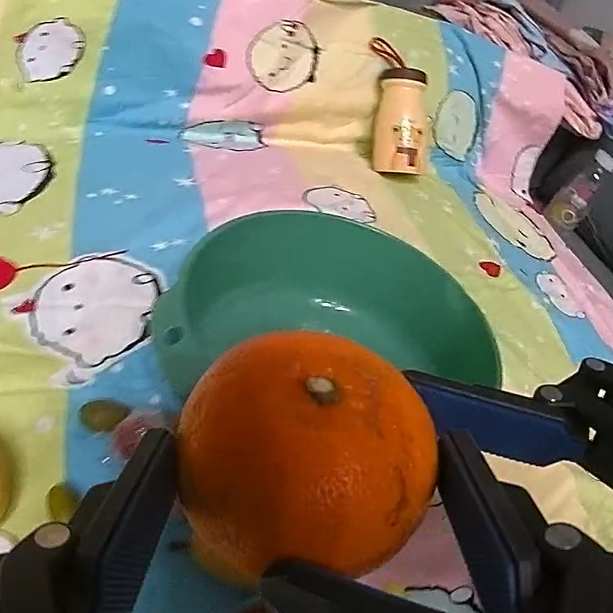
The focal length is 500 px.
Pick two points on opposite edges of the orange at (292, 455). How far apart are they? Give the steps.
True span: about 5.6 cm
Edges: (180, 463), (437, 445)
Apparent span = sqrt((437 - 180)^2 + (463 - 445)^2) = 258 px
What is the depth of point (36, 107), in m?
0.458
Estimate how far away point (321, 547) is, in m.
0.090
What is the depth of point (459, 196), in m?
0.663
